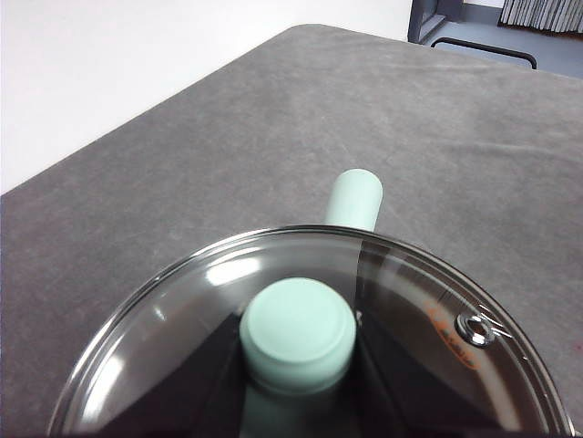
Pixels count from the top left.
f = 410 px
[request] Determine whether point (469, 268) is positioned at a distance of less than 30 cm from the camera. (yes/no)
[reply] no
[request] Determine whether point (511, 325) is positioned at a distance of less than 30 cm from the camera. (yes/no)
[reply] yes
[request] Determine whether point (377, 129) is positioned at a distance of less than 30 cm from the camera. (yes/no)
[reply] no
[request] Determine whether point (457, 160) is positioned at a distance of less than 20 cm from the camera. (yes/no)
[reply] no
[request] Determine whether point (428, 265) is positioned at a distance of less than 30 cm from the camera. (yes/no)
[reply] yes
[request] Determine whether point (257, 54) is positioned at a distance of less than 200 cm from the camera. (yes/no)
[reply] yes
